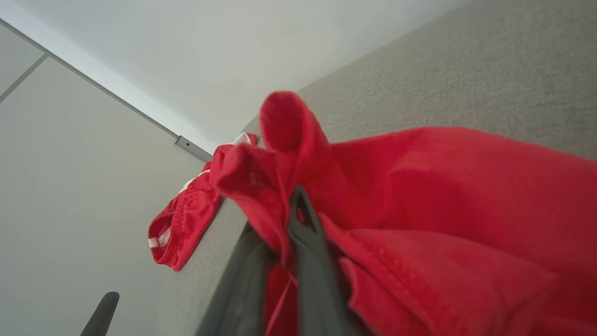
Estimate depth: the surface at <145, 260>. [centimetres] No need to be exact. about 90 cm
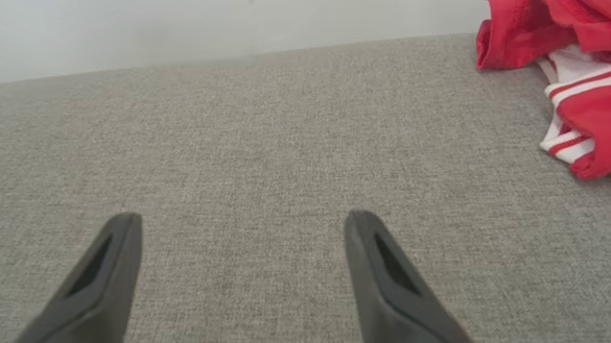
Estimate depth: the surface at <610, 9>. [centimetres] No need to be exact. about 22 cm
